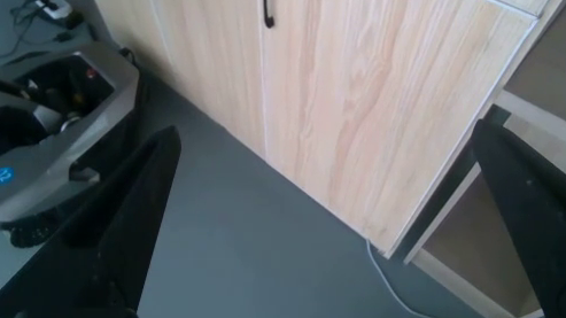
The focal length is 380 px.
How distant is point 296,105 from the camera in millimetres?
814

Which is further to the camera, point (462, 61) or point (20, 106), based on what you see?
point (20, 106)

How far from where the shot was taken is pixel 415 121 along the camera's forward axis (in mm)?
625

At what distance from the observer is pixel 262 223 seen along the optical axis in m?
1.106

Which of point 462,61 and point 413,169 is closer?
point 462,61

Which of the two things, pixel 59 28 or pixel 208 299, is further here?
pixel 59 28

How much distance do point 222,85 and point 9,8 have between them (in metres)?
1.141

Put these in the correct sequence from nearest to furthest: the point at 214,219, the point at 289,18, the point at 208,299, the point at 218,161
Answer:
1. the point at 289,18
2. the point at 208,299
3. the point at 214,219
4. the point at 218,161

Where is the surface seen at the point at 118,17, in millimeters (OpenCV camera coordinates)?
(-485, -420, 1131)

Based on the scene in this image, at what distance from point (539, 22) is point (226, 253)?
2.881 ft

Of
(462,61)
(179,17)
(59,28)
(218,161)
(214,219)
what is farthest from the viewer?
(59,28)

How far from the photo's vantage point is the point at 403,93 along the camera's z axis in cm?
60.3

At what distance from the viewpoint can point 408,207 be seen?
31.38 inches

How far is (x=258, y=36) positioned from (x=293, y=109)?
17.6 centimetres

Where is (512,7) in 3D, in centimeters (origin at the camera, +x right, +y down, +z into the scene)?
(26.2, -17.2, 42.0)

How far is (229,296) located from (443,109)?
71.4 cm

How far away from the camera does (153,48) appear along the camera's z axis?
3.637 ft

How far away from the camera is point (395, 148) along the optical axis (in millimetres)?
701

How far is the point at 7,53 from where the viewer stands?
1361 millimetres

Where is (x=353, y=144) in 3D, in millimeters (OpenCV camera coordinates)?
(147, -30, 774)

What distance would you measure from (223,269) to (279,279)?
0.504ft

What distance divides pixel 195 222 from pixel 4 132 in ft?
1.928

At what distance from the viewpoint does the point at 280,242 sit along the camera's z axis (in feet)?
3.530
